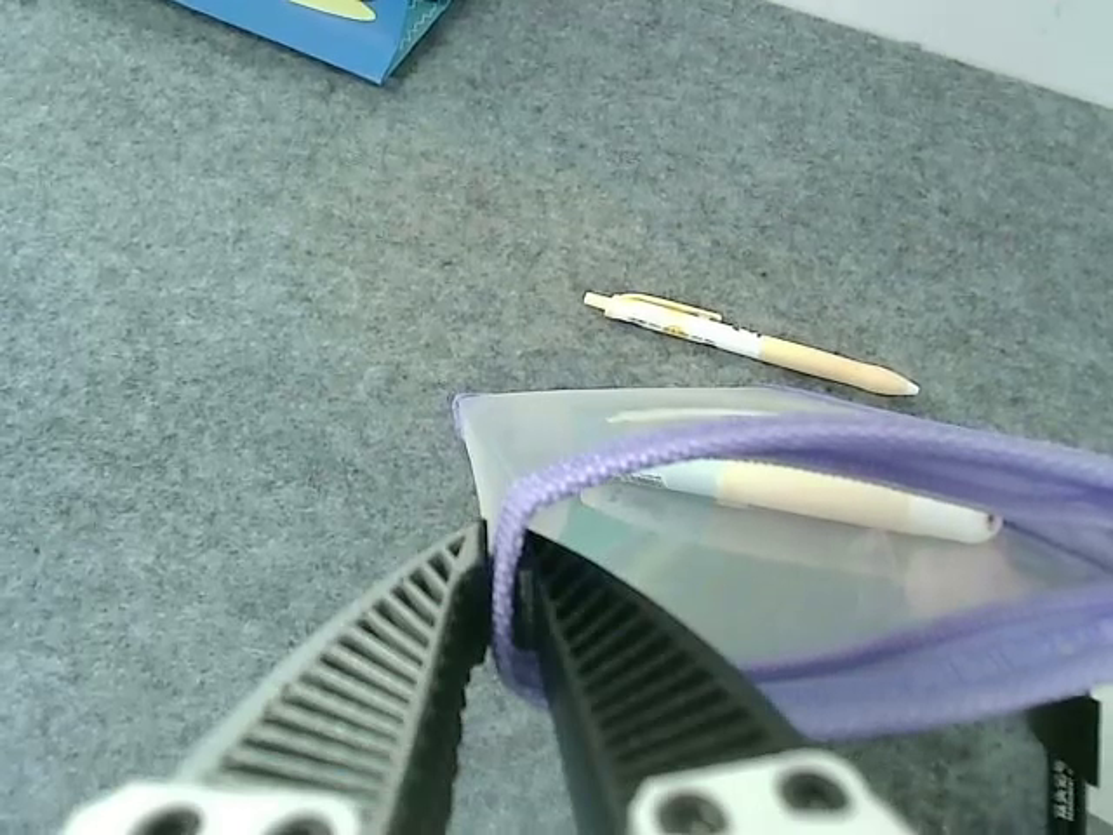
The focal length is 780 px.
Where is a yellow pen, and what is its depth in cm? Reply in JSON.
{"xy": [748, 340], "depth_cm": 33.0}
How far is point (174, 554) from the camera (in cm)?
28.5
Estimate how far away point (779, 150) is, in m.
0.383
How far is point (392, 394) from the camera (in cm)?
31.6
